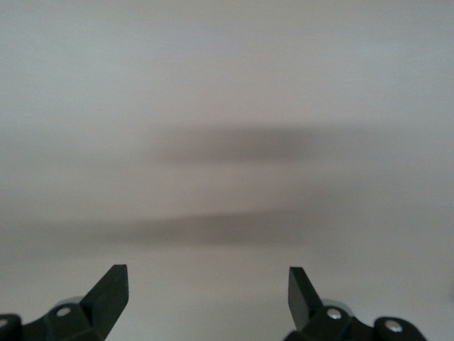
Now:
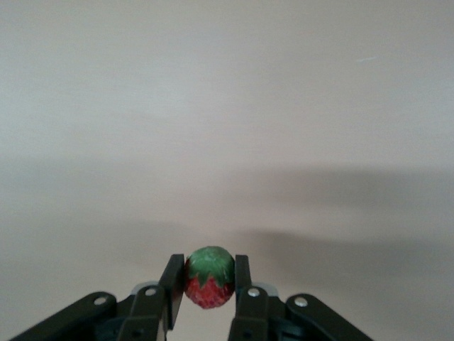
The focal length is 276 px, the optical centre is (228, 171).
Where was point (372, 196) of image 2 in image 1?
[233, 130]
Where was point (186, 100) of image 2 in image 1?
[18, 23]
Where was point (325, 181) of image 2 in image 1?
[188, 117]
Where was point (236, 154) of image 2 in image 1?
[91, 90]
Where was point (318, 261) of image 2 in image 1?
[188, 197]
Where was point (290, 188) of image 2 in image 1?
[153, 126]
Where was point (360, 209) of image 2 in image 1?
[223, 144]
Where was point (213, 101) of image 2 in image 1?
[55, 27]
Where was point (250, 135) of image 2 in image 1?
[104, 68]
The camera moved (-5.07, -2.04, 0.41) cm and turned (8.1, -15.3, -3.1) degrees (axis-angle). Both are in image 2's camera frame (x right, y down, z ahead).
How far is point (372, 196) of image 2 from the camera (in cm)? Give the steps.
Match in image 1: (233, 130)
Lens distortion: small
Without the rotation = (233, 130) rotated by (-8.1, 15.3, 3.1) degrees = (310, 171)
Disparity in x = 310 - 372 = -62 px
Pixels from centre = 310 - 228 = 82 px
Depth = (focal length × move right - pixels from centre × move ahead) / disparity = (276 × (-5.07) - 82 × 0.41) / (-62) = (-1399.32 - 33.62) / (-62) = -1432.94 / (-62) = 23.1 cm
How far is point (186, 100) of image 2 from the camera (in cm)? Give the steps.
Match in image 1: (18, 23)
Lens distortion: small
Without the rotation = (18, 23) rotated by (-8.1, 15.3, 3.1) degrees = (130, 79)
Disparity in x = 130 - 186 = -56 px
Pixels from centre = 130 - 228 = -98 px
Depth = (focal length × move right - pixels from centre × move ahead) / disparity = (276 × (-5.07) - (-98) × 0.41) / (-56) = (-1399.32 - (-40.18)) / (-56) = -1359.14 / (-56) = 24.3 cm
